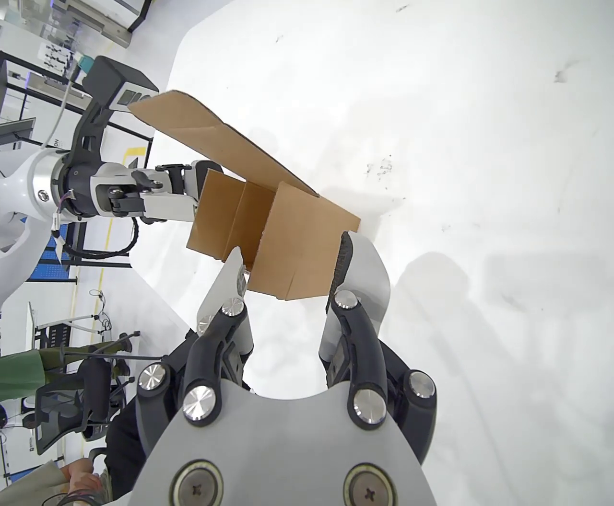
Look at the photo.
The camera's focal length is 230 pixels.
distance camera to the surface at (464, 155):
16.9 centimetres
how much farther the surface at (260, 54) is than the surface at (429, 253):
16.5 centimetres
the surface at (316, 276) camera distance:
18.4 centimetres
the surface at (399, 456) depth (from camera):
4.9 centimetres
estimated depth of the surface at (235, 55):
38.6 centimetres
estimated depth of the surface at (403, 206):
19.6 centimetres
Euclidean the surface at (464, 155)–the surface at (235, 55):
41.1 centimetres
